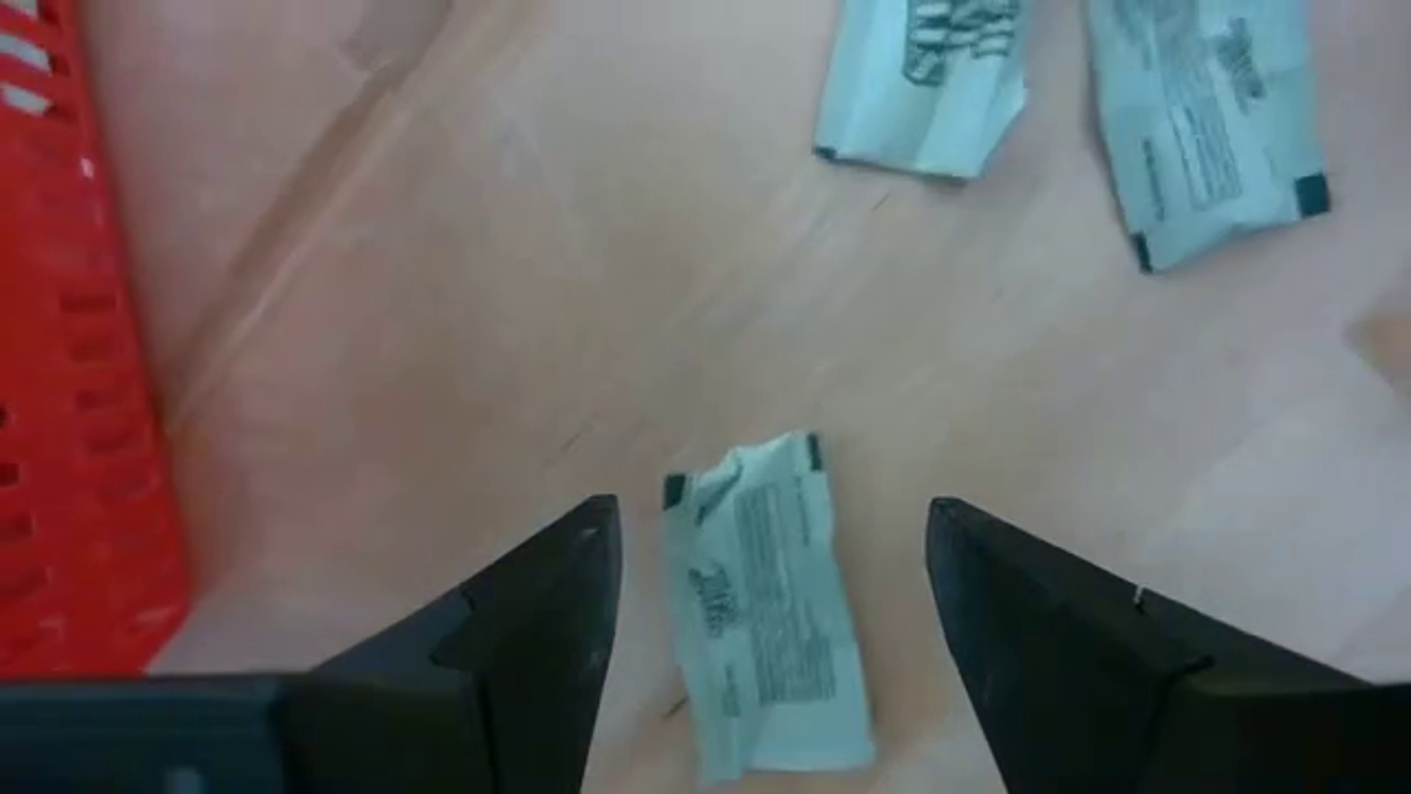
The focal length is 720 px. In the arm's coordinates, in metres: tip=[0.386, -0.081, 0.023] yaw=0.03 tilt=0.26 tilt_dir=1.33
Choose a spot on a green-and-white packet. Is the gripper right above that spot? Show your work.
Green-and-white packet: pixel (766, 640)
Going straight down, the gripper lands at: (767, 511)
Error right in the image ≈ -0.001 m
Error up in the image ≈ -0.023 m
Image right, in the arm's axes = (cos(yaw), sin(yaw)) = (cos(0.03), sin(0.03)) = (1.000, 0.030)
Image up, in the arm's axes = (-sin(yaw), cos(yaw)) = (-0.030, 1.000)
Move = error right × image right + error up × image up = -0.001 × (1.000, 0.030) + (-0.023) × (-0.030, 1.000) = (0.000, -0.023) m
New position = tip + move = (0.386, -0.081) + (0.000, -0.023) = (0.386, -0.104) m
Distance to move = √(0.000² + (-0.023)²) = 0.023 m
Lined up (within 0.02 m)? 0.023 ≥ 0.02, so no
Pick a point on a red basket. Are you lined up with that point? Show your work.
Red basket: pixel (95, 574)
Going straight down, the gripper lands at: (767, 511)
Error right in the image ≈ -0.099 m
Error up in the image ≈ -0.003 m
Image right, in the arm's axes = (cos(yaw), sin(yaw)) = (cos(0.03), sin(0.03)) = (1.000, 0.030)
Image up, in the arm's axes = (-sin(yaw), cos(yaw)) = (-0.030, 1.000)
Move = error right × image right + error up × image up = -0.099 × (1.000, 0.030) + (-0.003) × (-0.030, 1.000) = (-0.099, -0.006) m
New position = tip + move = (0.386, -0.081) + (-0.099, -0.006) = (0.287, -0.087) m
Distance to move = √((-0.099)² + (-0.006)²) = 0.099 m
Lined up (within 0.02 m)? 0.099 ≥ 0.02, so no
